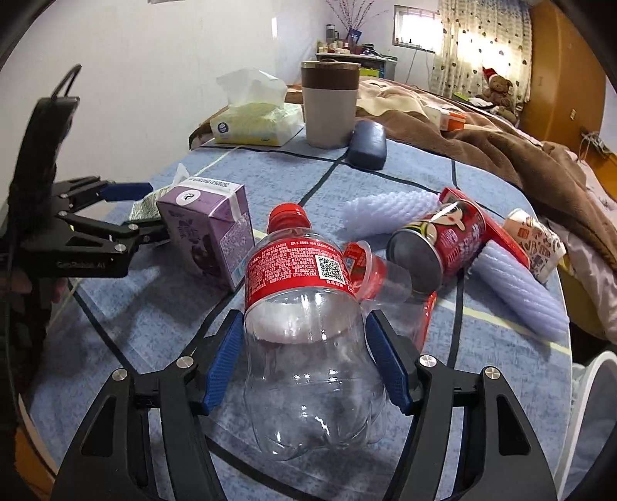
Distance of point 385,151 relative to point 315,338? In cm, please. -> 27.9
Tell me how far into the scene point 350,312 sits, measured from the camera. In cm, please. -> 10.5
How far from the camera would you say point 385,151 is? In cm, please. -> 28.4
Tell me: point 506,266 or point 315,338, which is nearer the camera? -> point 315,338
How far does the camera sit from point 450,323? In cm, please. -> 14.2
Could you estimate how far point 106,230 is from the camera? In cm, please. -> 11.1
